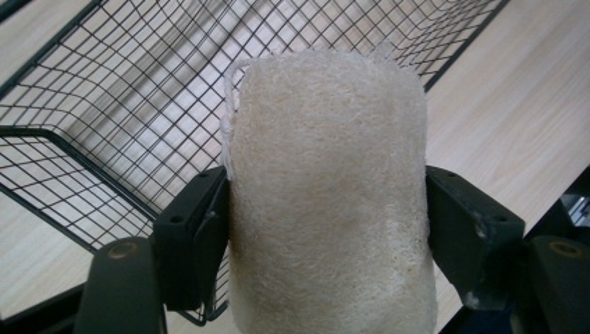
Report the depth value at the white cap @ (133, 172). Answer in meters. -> I can't answer that: there isn't a white cap in the photo.
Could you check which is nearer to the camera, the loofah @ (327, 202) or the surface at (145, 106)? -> the loofah @ (327, 202)
